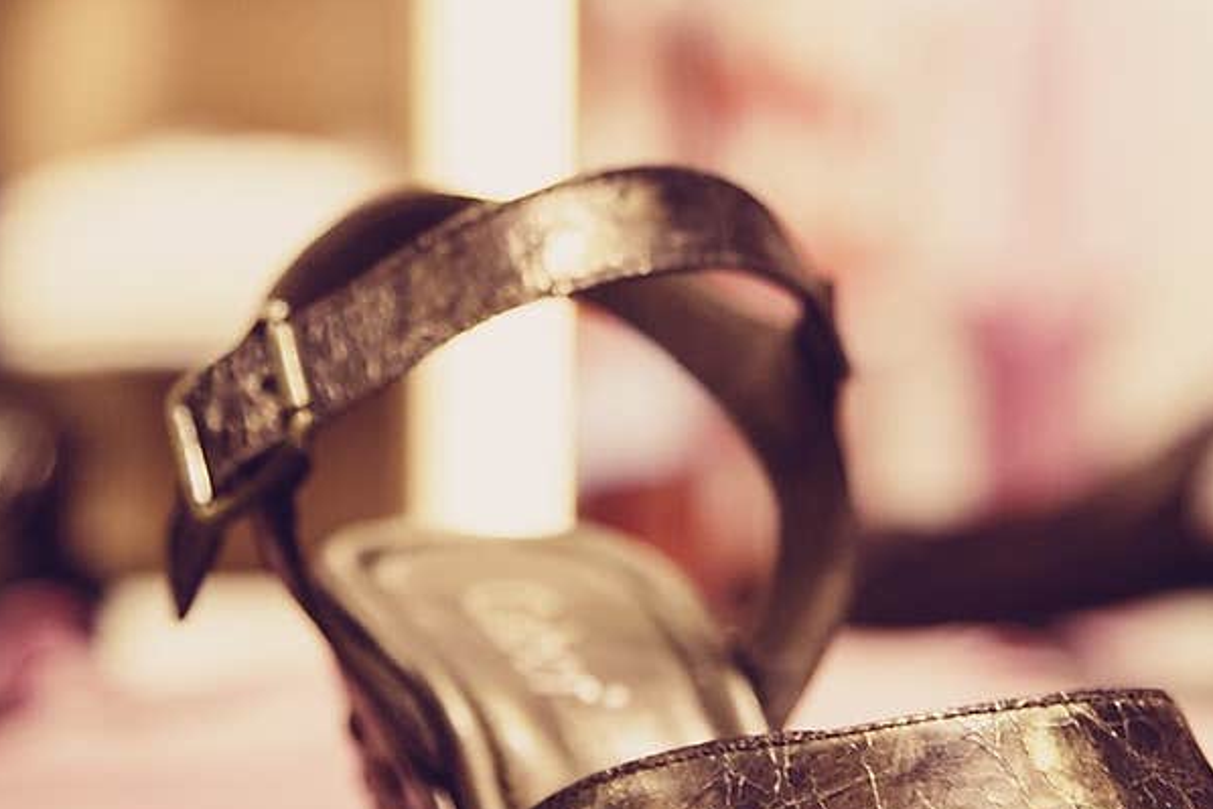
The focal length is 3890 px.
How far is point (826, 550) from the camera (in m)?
0.608
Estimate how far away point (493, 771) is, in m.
0.558
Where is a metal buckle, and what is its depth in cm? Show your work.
Location: (272, 457)
Edge pixels: (193, 511), (297, 335)
Span in the image = √((297 − 193)² + (511 − 335)²) = 204 px
Actual span ≈ 3.0 cm
Depth = focal length × actual span / span in the image = 3890 × 3.0 / 204 = 57.2 cm
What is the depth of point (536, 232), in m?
0.547
